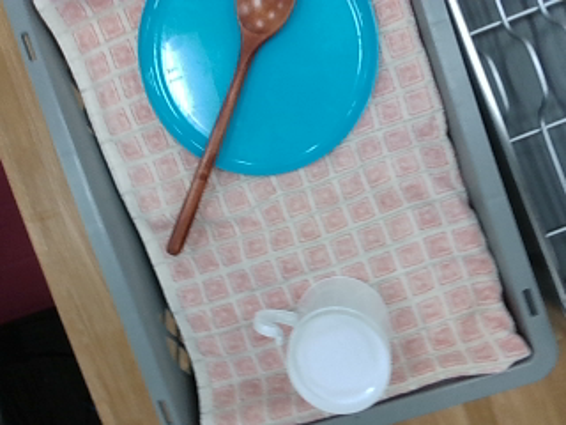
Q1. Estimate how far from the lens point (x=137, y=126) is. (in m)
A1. 0.424 m

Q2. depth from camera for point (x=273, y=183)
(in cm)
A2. 41.8 cm

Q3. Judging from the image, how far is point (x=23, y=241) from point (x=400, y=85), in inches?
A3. 32.1 in

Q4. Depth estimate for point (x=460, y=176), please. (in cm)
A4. 40.6 cm

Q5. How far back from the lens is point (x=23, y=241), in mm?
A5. 972 mm

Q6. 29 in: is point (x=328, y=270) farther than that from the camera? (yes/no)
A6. No

